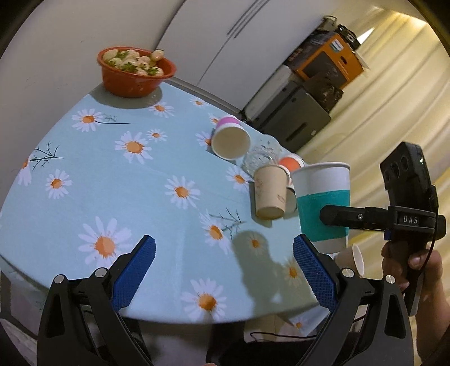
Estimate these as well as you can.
Question: If a depth cutoff kept only the closer of the teal-banded cup @ x=321, y=184 and the tan cup @ x=270, y=178, would the teal-banded cup @ x=321, y=184 be cut out?
Answer: No.

Question: Applying a synthetic depth-of-field filter focused right near the lens, which would lose less detail, the teal-banded cup @ x=321, y=184 or the tan cup @ x=270, y=178?
Answer: The teal-banded cup.

Question: If a crop mistakenly cut the part of the orange bowl @ x=125, y=84 out of the photo, which half was kept, left or right?
Answer: Right.

Question: In a top-bottom mirrored copy of this photo, which side shows the teal-banded cup @ x=321, y=184, right or left?
Answer: Right.

